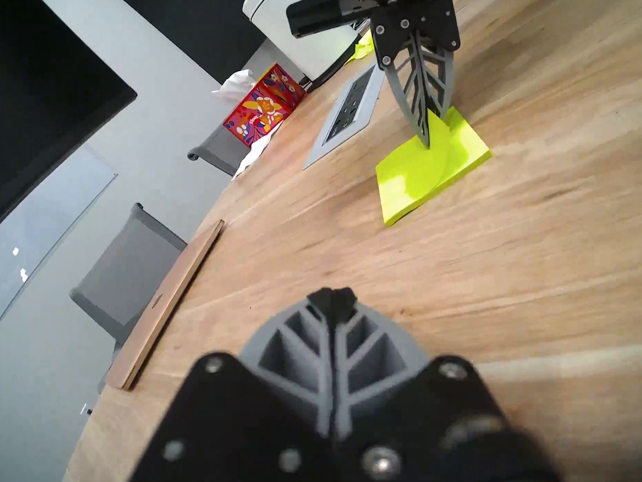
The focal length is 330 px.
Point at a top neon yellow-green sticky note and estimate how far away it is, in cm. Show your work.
Position in the image: (413, 172)
Edge pixels: (379, 191), (470, 126)
Apparent size = √((470 - 379)² + (191 - 126)²) = 112 px
True size ≈ 7.4 cm
Distance = focal length × true size / apparent size = 330 × 7.4 / 112 = 21.8 cm
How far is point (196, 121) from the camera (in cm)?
240.2
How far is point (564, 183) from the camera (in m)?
0.136
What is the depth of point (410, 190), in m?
0.213
